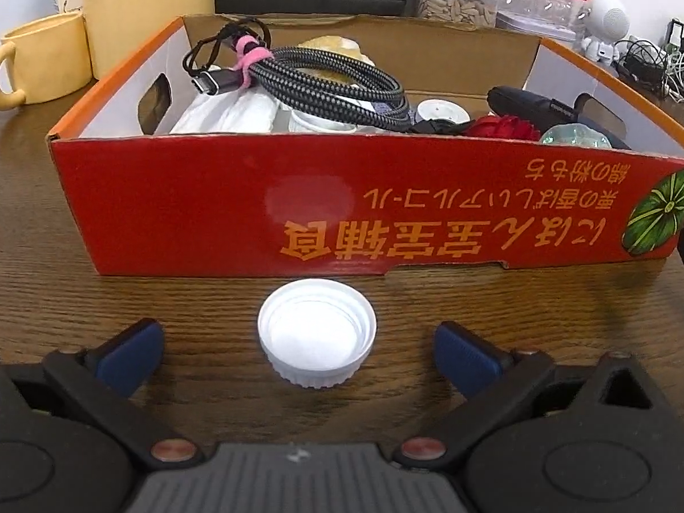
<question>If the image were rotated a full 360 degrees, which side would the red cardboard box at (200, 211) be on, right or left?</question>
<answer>Left</answer>
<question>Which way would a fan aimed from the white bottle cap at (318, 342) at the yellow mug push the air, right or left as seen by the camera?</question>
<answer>Left</answer>
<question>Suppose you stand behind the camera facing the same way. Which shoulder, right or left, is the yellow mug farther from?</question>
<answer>Right</answer>
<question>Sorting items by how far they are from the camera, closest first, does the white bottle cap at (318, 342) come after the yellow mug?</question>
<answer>No</answer>
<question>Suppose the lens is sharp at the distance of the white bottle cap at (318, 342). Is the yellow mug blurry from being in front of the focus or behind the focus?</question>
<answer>Behind the focus</answer>
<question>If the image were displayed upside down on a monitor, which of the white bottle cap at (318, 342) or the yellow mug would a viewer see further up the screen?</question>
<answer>The white bottle cap</answer>
